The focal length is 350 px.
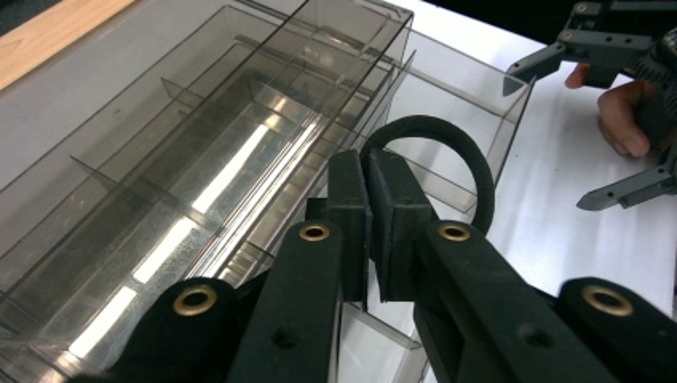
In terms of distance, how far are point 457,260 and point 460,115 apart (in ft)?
0.824

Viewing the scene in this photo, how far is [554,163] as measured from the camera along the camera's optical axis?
0.900ft

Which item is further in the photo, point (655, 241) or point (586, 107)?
point (586, 107)

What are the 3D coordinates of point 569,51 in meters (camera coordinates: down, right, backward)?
(-0.095, 0.156, -0.233)

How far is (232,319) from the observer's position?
0.061 m

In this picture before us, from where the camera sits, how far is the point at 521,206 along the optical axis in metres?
0.255

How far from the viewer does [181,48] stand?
8.79 inches

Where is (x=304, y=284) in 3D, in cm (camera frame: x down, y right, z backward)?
(1.7, -0.6, -6.2)

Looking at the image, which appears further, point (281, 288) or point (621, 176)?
point (621, 176)

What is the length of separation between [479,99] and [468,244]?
0.158 metres

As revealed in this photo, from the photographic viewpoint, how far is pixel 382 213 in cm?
9.1

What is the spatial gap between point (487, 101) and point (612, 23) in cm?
11.1

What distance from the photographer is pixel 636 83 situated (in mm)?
267

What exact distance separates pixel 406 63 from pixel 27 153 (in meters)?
0.206

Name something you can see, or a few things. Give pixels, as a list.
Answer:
- clear box (198, 144)

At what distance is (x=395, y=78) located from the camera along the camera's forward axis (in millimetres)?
214

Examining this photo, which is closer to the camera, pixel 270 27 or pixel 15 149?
pixel 15 149

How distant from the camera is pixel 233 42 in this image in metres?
0.263
